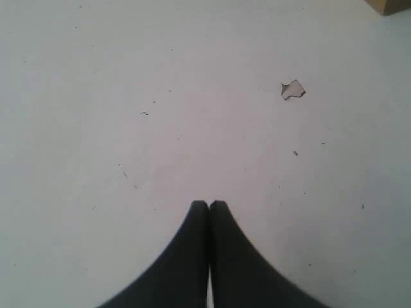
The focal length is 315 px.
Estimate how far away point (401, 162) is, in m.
0.215
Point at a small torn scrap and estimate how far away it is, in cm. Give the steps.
Position in the image: (293, 91)
Opposite edges: (281, 91), (302, 87)
Apparent size = sqrt((302 - 281)^2 + (91 - 87)^2) = 21 px
Actual size ≈ 1.8 cm
Depth = focal length * actual size / apparent size = 315 * 1.8 / 21 = 27.0 cm
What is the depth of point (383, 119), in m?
0.238
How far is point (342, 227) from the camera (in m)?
0.197
